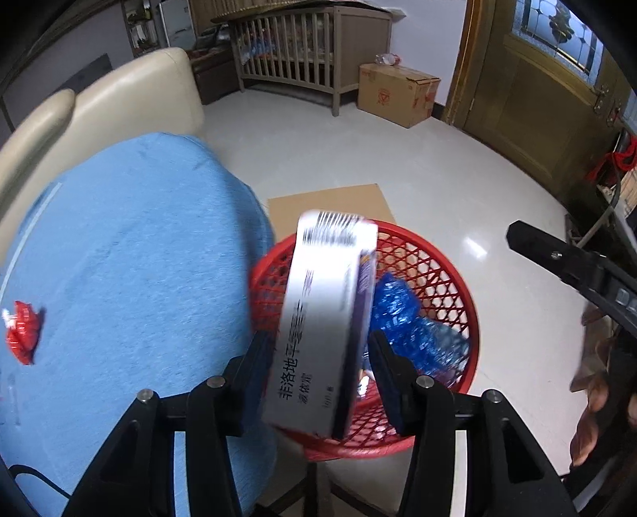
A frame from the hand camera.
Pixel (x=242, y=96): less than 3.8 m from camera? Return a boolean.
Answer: true
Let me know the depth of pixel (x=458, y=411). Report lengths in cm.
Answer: 6.4 cm
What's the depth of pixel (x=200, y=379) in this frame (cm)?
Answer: 14.8 cm
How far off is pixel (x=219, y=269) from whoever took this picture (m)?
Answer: 0.190 m
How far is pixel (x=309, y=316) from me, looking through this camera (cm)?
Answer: 11.7 cm
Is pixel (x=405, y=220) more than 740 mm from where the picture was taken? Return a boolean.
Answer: true
